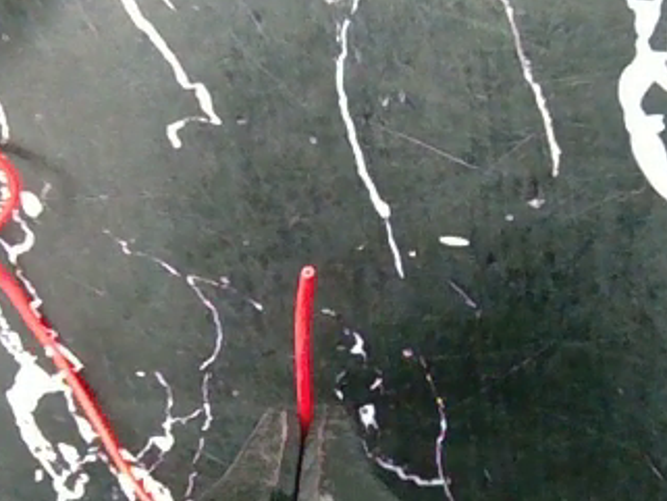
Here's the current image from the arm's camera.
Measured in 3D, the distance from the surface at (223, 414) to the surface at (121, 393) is 2.2 centimeters.
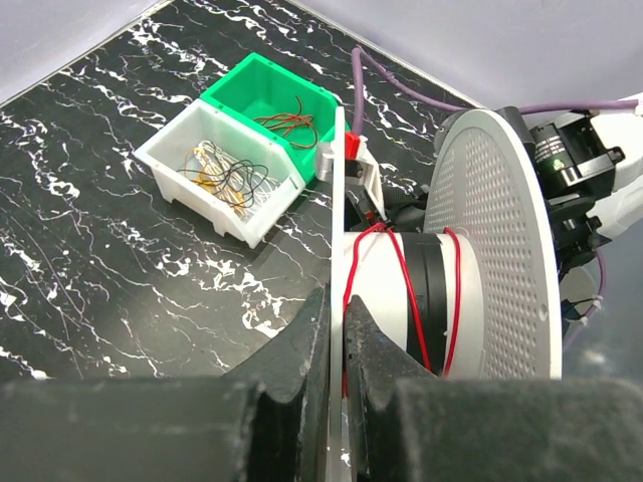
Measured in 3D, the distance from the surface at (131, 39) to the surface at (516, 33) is 63.2 centimeters.
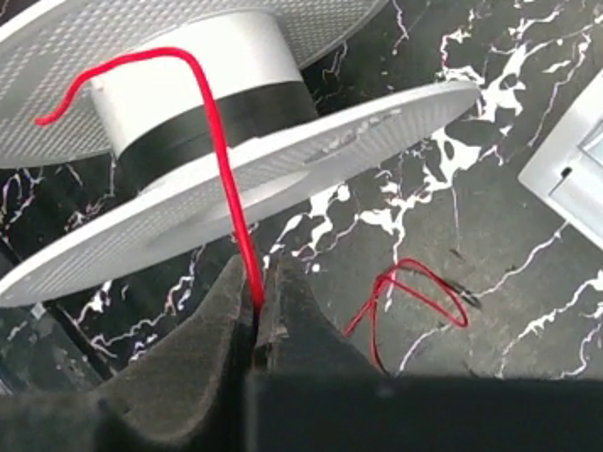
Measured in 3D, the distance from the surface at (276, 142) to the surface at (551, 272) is 19.9 centimeters.
